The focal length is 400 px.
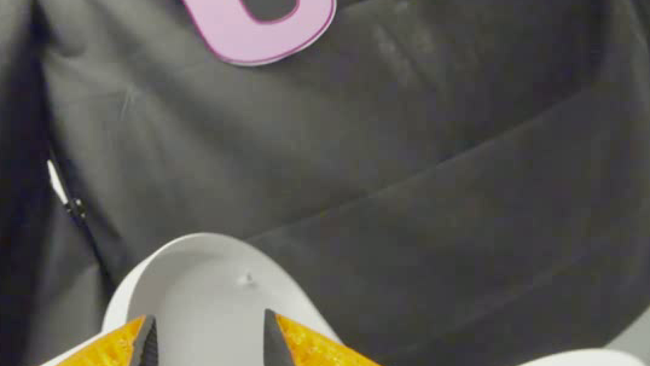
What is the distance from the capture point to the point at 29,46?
558 mm

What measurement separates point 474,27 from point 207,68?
20.91 inches

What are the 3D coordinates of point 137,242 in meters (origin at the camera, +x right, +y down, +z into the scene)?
(-0.334, 0.128, 0.651)

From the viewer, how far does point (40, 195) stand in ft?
1.781

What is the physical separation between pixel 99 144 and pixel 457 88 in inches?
26.77

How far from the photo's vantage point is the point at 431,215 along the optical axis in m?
0.719

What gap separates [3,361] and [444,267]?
745mm

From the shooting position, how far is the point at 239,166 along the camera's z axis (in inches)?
26.66

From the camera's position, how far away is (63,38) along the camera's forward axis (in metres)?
0.618

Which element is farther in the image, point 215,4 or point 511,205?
point 511,205

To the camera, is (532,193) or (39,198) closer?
(39,198)

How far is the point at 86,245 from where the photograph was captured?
598mm

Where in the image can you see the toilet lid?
[210, 295]

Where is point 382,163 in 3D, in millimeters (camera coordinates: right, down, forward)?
(104, -38, 704)

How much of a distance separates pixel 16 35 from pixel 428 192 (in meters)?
0.841

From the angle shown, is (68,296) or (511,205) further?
(511,205)

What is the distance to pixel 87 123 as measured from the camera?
2.064ft

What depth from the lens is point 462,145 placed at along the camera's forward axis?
0.718 m
